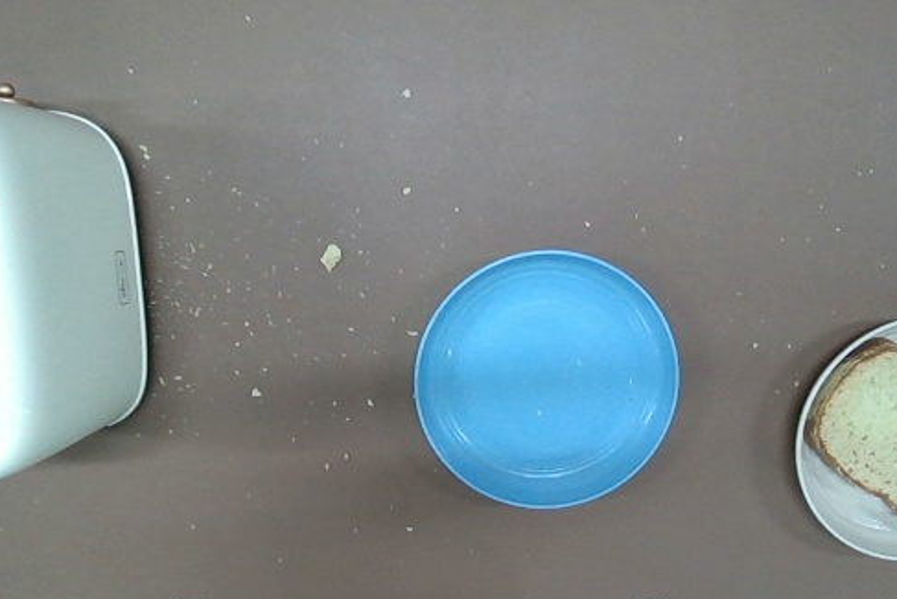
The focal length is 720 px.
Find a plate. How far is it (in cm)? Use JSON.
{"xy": [547, 376], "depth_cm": 55.1}
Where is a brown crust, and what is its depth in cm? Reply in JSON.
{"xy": [879, 347], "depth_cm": 53.9}
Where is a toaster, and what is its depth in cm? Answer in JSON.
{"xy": [11, 347], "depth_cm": 38.7}
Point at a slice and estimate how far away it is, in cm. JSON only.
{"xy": [896, 422], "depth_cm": 54.5}
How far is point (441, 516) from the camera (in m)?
0.577
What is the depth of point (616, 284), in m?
0.530
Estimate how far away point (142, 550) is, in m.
0.579
